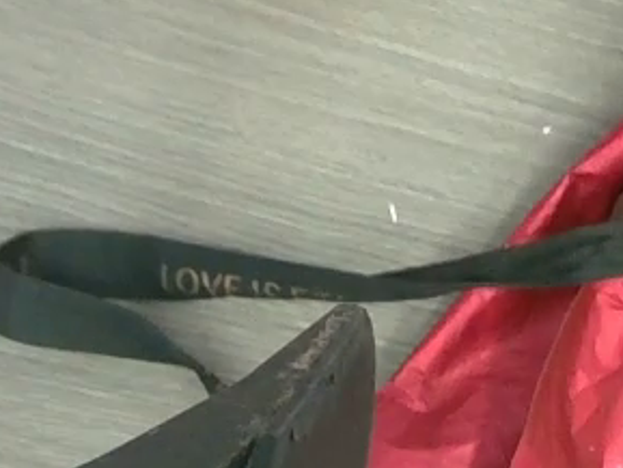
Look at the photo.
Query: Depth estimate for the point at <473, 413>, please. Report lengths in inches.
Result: 12.6 inches
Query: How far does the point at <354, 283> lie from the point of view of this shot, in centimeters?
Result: 35.4 centimeters
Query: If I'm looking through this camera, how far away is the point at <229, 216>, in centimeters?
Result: 36.3 centimeters
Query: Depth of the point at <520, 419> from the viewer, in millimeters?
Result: 316 millimeters
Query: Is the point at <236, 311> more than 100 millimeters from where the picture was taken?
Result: yes
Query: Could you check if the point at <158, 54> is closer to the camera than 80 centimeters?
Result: yes
